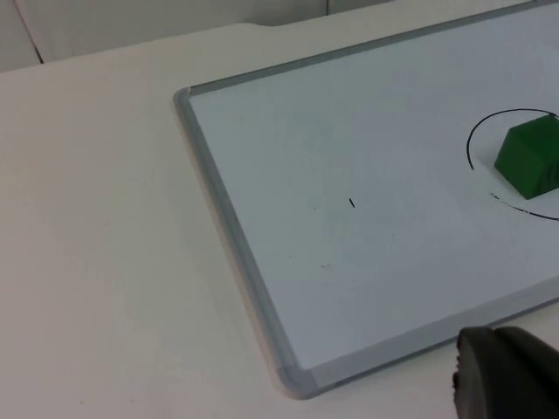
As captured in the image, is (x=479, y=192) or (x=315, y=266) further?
(x=479, y=192)

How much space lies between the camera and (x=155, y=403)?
38.9 cm

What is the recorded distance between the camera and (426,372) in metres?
0.398

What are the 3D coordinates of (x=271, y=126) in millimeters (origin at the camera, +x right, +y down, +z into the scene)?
(-13, -101, 582)

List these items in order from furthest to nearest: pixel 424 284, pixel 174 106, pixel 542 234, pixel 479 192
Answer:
pixel 174 106 → pixel 479 192 → pixel 542 234 → pixel 424 284

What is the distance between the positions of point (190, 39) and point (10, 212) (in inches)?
12.98

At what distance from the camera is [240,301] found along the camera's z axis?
442 millimetres

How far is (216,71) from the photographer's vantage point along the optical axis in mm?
659

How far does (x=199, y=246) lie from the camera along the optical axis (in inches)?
18.98

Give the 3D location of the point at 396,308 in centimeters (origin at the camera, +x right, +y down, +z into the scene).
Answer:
(9.1, 7.2, 43.1)

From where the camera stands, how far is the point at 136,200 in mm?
522

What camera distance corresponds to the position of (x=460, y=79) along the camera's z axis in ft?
2.045

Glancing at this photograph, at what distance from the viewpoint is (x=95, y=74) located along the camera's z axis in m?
0.662

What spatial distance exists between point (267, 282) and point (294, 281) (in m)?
0.023

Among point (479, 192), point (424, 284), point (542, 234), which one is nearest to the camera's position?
point (424, 284)

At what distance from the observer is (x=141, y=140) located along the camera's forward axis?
0.580 metres

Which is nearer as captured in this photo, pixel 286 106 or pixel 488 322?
pixel 488 322

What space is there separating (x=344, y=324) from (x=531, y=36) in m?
0.481

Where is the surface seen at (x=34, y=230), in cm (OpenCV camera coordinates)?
(-23.0, 1.0, 50.1)

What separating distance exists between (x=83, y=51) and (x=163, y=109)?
0.555ft

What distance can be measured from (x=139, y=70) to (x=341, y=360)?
1.471ft

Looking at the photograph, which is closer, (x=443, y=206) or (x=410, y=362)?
(x=410, y=362)

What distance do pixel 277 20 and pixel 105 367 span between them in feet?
1.777
